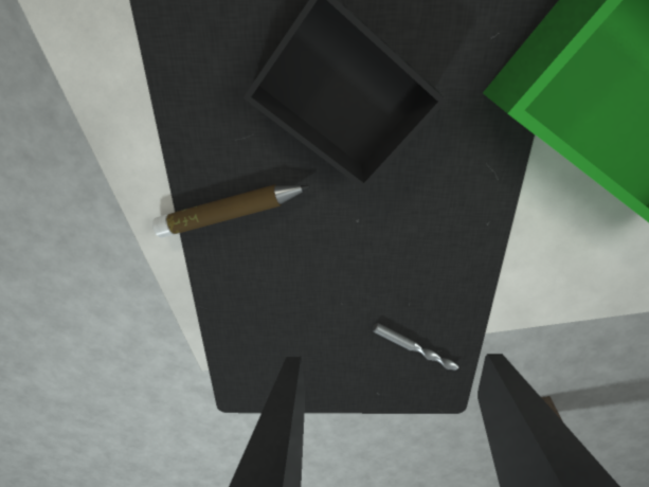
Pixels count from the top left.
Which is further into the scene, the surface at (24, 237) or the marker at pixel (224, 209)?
the surface at (24, 237)
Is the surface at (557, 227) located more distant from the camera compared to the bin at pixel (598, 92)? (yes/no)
yes
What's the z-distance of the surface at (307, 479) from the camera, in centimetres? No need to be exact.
approx. 174 cm
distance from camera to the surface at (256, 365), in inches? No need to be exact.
approx. 19 in
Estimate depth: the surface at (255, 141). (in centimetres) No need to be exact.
approx. 34 cm
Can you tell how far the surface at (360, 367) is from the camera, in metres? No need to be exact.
approx. 0.47 m
